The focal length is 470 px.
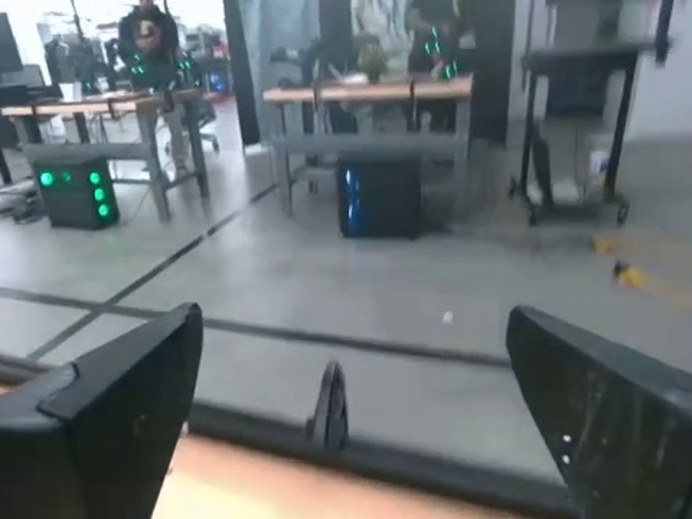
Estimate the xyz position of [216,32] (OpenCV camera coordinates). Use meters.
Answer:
(-1.171, -2.052, 4.123)

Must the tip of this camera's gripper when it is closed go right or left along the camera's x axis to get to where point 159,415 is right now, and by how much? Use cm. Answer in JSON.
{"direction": "left", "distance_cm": 3.7}

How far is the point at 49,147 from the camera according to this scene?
334.0 cm

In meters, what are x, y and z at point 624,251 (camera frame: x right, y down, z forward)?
(1.439, -0.042, 2.515)

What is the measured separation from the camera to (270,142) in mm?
3329

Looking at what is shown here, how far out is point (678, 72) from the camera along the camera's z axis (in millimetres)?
3879

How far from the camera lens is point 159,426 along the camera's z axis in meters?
0.083

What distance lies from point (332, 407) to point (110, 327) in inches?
81.17

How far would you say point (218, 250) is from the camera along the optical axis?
2.791 metres

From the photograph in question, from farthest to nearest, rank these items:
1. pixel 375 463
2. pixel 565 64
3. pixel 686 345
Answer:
1. pixel 565 64
2. pixel 686 345
3. pixel 375 463

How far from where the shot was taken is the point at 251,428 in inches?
12.97

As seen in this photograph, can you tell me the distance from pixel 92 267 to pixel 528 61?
2.803 metres

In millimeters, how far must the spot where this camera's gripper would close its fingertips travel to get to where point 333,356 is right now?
1733

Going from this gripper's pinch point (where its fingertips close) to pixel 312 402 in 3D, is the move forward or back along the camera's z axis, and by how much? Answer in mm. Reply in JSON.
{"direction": "forward", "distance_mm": 1463}

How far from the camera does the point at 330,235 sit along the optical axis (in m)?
2.913

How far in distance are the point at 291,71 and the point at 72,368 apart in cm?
394.0

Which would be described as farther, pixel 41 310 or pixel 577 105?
pixel 577 105

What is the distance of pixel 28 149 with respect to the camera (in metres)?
3.274

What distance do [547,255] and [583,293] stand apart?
1.307ft

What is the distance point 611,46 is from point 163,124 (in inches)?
121.09

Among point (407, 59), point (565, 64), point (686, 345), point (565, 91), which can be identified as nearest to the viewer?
point (686, 345)

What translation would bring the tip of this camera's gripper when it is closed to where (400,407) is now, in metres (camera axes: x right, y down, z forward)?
(0.171, 0.466, 1.441)

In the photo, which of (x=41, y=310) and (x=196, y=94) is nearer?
(x=41, y=310)

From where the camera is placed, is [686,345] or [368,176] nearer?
[686,345]

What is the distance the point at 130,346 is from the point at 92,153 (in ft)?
12.368

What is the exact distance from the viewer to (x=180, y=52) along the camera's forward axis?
325.5 cm

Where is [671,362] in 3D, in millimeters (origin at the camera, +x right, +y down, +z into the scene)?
(1141, 363, 1719)
